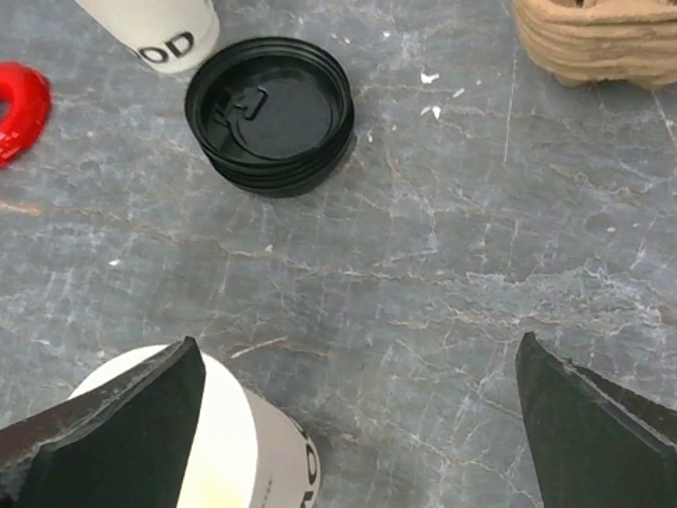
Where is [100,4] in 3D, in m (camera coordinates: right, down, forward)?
(-0.140, -0.146, 0.369)

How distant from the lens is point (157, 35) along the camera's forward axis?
39.8cm

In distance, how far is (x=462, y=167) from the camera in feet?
1.132

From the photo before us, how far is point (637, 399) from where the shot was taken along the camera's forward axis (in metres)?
0.101

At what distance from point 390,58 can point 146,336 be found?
229mm

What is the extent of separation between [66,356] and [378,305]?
198 mm

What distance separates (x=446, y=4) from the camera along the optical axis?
15.37 inches

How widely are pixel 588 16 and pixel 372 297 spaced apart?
17.1cm

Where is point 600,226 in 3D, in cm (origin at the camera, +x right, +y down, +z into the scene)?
(13.7, -1.4, 31.0)

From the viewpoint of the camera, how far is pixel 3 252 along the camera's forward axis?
42.2 centimetres

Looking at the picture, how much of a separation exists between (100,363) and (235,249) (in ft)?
0.350

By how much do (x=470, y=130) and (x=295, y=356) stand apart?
16.3 cm

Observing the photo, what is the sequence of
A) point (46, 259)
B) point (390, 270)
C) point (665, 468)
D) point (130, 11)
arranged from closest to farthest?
1. point (665, 468)
2. point (390, 270)
3. point (130, 11)
4. point (46, 259)

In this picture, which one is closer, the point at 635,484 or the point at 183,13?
the point at 635,484

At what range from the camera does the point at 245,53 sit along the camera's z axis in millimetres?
364

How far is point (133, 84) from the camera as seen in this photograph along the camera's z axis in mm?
444

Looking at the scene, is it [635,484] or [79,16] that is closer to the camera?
[635,484]

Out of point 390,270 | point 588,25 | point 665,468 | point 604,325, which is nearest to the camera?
point 665,468

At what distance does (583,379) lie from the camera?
0.109 m

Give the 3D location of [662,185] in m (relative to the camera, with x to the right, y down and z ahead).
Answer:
(0.169, -0.036, 0.308)

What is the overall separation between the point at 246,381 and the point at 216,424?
0.123m

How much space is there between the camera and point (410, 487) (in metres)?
0.290
